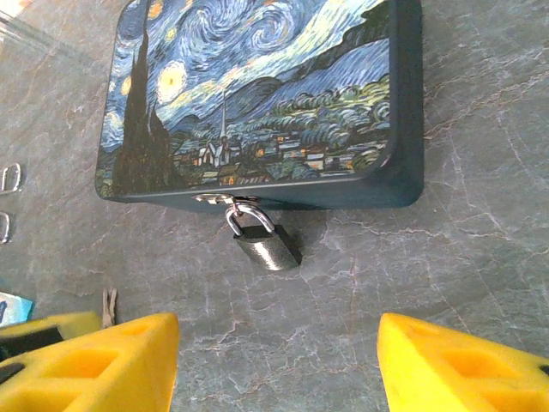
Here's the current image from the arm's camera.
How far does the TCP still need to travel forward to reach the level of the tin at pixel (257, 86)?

I'd say 3.1 in.

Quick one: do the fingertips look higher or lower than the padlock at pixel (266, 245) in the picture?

The fingertips are lower in the picture.

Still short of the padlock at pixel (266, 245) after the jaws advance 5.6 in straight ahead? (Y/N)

N

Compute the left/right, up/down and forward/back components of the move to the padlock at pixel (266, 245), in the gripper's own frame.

The fingertips will meet the padlock at pixel (266, 245) after a gripper-frame move of 0.3 in to the left, 1.1 in down and 3.4 in forward.

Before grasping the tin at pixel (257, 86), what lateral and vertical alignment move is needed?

Needs 0.4 in to the left and 2.2 in up to point at the tin at pixel (257, 86).

